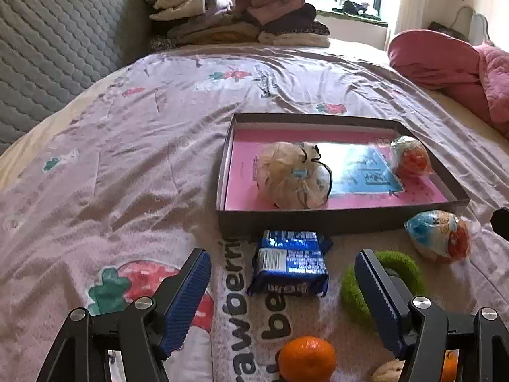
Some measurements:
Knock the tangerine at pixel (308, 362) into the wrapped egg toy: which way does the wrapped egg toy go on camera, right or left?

right

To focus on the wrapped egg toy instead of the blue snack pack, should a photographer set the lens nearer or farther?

farther

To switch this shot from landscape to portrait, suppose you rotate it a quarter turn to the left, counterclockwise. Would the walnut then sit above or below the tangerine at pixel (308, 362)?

above

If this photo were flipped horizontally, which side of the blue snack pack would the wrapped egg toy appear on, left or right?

left

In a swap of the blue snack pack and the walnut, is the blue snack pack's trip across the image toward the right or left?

right

